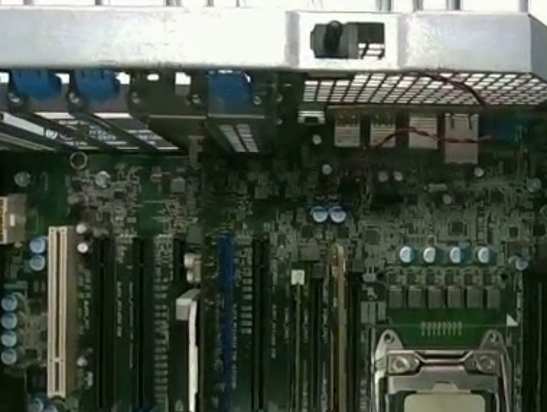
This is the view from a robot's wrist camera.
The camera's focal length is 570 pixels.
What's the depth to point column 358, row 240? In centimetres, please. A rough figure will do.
Its depth is about 30 cm.
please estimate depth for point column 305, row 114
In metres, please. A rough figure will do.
0.28 m.
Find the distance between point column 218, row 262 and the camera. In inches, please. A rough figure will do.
Depth: 11 in.
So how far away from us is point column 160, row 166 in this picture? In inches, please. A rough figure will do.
Around 12 in.
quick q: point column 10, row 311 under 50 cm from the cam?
Yes
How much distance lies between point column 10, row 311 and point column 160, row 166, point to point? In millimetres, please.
107 mm or so.
